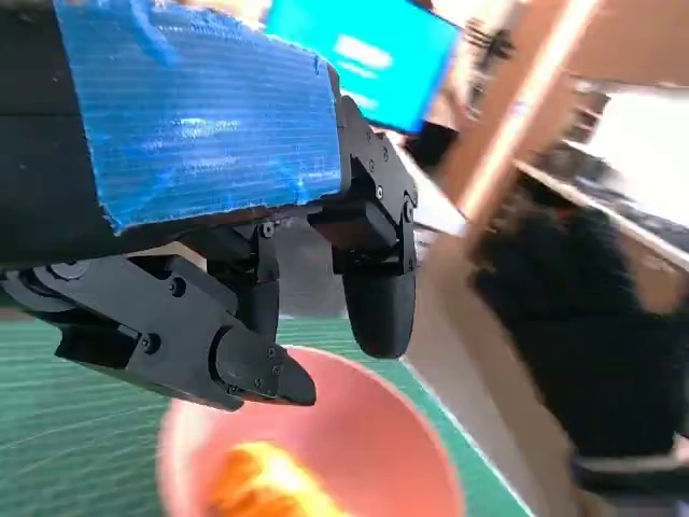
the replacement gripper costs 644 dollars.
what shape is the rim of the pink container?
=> the rim is round.
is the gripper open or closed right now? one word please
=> open
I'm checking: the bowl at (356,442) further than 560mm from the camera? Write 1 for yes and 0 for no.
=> 0
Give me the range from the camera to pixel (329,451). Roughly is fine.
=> 354mm
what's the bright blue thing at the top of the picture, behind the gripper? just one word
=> screen
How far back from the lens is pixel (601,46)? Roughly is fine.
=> 2792mm
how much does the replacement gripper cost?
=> 644 dollars
